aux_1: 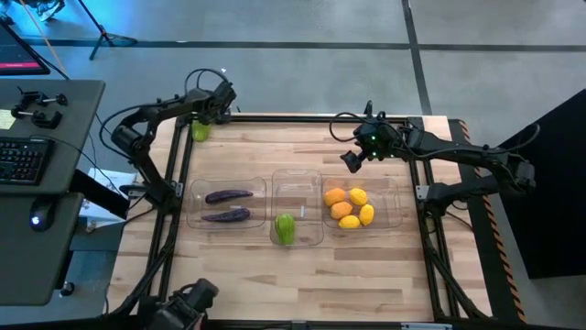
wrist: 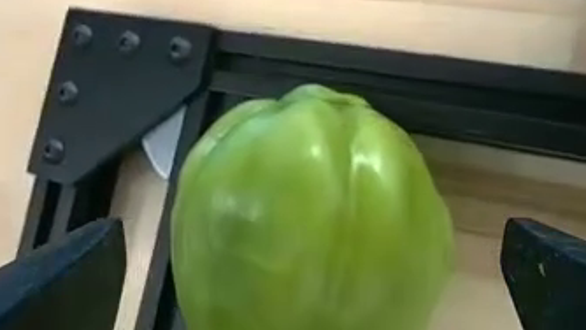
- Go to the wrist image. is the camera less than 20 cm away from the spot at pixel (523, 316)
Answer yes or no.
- yes
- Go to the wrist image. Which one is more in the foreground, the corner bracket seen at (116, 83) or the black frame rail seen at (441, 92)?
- the black frame rail
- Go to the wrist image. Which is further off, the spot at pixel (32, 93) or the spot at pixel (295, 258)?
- the spot at pixel (32, 93)
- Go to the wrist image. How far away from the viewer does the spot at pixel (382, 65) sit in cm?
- roughly 16.0 cm
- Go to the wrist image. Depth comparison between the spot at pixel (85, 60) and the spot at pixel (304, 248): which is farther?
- the spot at pixel (85, 60)
